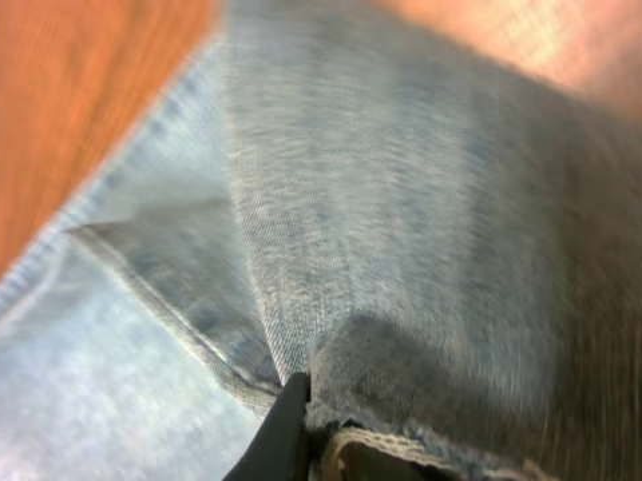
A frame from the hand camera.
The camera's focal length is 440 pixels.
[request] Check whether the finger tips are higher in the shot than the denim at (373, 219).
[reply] No.
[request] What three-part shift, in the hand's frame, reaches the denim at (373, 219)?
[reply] Right: 1.7 cm, up: 1.3 cm and forward: 7.2 cm.
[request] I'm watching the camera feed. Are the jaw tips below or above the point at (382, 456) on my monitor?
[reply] Above.
